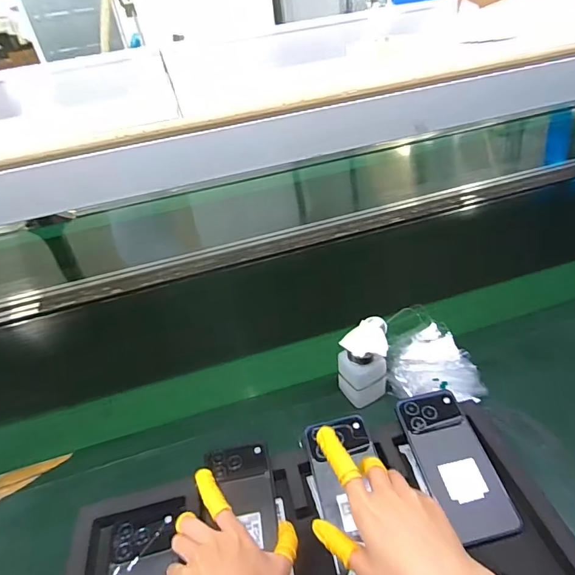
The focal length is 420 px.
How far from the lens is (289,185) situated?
2.85 meters

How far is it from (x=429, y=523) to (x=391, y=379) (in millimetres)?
314

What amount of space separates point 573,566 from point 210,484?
0.34 metres

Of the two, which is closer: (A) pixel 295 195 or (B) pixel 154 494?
(B) pixel 154 494

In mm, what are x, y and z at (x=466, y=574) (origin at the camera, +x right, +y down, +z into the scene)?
(121, 195, 281)

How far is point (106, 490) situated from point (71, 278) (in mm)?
992

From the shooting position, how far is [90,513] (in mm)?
458

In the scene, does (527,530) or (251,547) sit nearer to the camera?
(251,547)

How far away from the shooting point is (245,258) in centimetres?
99.3

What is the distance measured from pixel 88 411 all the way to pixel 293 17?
92.69 inches

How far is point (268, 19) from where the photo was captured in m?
2.37

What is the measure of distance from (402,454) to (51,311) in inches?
31.29

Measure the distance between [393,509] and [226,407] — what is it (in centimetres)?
37.9

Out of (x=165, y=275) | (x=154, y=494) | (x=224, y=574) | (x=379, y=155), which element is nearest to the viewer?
(x=224, y=574)

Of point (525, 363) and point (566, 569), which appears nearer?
point (566, 569)

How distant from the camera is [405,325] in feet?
2.20

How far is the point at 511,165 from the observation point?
2134 mm

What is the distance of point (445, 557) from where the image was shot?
11.32 inches

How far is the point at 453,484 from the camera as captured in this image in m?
0.45

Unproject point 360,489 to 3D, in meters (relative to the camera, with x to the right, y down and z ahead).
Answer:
(0.059, 0.164, 0.340)

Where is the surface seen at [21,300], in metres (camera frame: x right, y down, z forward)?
(-0.629, 0.032, 1.005)

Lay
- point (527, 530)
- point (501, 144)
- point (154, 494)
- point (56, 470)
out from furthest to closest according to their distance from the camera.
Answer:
1. point (501, 144)
2. point (56, 470)
3. point (154, 494)
4. point (527, 530)

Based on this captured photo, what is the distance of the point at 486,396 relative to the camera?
0.58 metres
